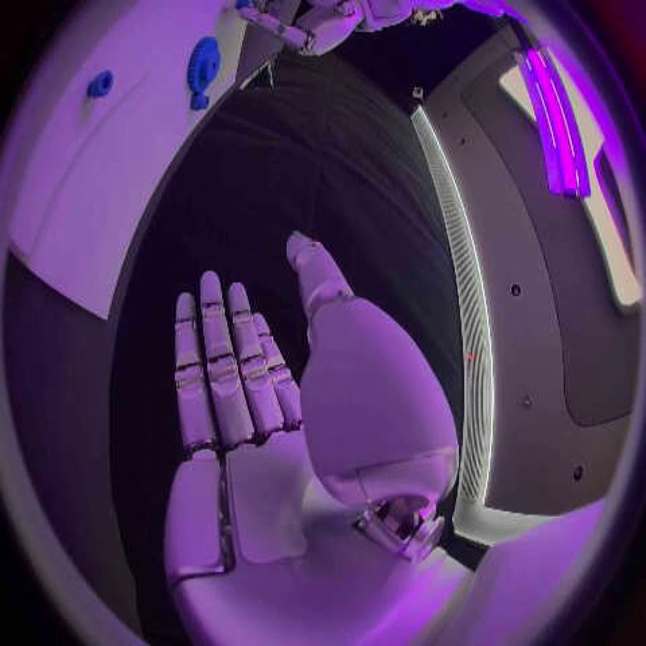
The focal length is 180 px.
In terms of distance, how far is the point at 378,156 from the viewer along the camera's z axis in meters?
0.957

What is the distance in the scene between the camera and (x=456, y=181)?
1.321m

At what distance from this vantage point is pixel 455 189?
4.255ft
